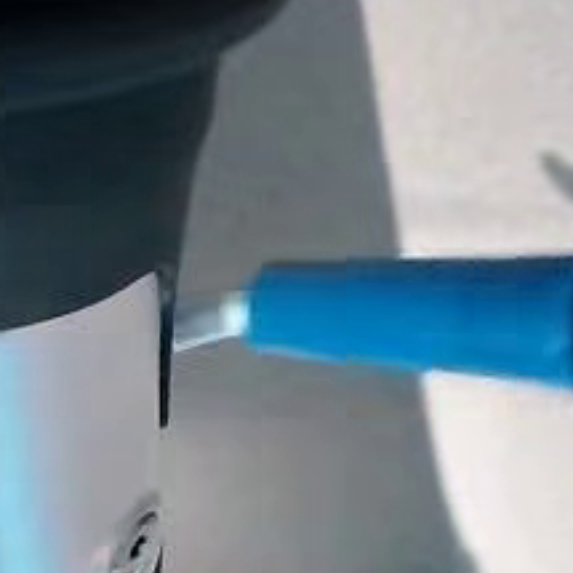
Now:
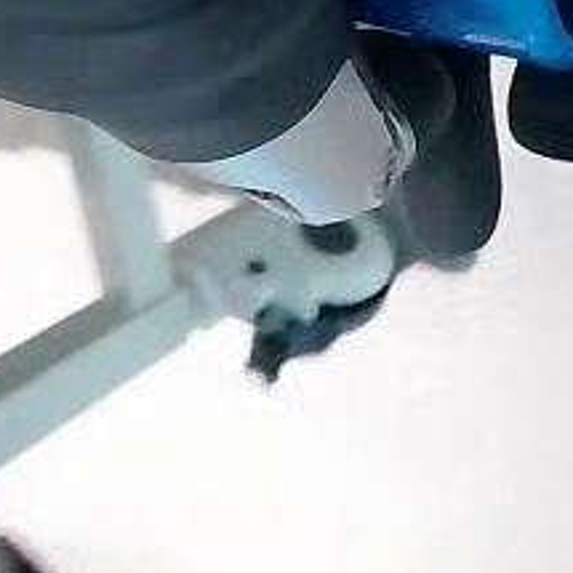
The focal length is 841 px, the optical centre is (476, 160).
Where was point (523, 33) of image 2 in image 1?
moved
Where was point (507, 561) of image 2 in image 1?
out of view
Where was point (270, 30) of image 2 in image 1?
on the gripper
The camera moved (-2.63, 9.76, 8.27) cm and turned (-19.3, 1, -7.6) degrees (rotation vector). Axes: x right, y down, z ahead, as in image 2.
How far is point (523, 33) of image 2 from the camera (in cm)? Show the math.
Match in image 1: it moved, so can't triangulate
Estimated depth ≈ 9.8 cm
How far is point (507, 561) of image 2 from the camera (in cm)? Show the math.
Match in image 1: out of view, so can't triangulate
Estimated depth ≈ 69.7 cm
